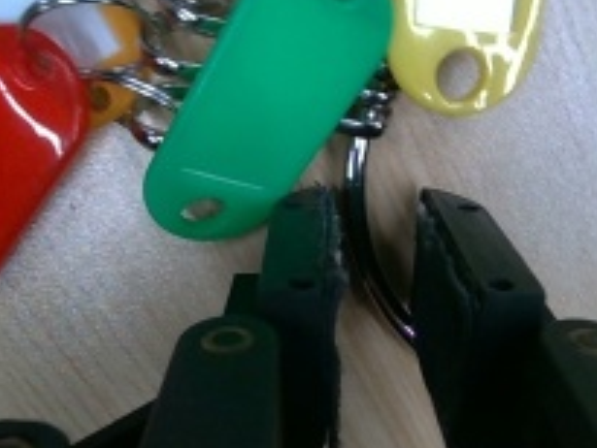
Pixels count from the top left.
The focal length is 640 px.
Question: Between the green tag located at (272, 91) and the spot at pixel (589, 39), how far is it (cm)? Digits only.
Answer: 5.5

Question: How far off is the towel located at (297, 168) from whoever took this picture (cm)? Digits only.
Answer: Not in the image.

